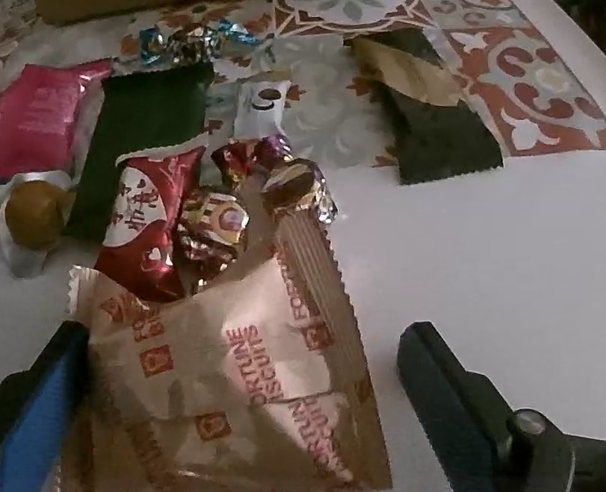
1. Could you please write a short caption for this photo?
An assortment of wrapped treats is spread out on a white surface and a patterned covering.
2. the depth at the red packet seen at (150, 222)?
13.1 cm or so.
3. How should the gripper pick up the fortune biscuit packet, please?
Gently, by its sealed edge, to avoid crushing it.
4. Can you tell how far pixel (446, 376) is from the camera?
It's 9.0 cm away.
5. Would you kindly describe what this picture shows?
A gripper's two jaws are near a fortune biscuit packet, with a red packet, shiny twist-wrapped sweets, a pink packet and dark green packets behind it on a partly tile-patterned surface.
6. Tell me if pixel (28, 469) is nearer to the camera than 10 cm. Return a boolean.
true
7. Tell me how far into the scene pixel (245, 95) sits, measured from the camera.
Estimated at 18.0 cm.
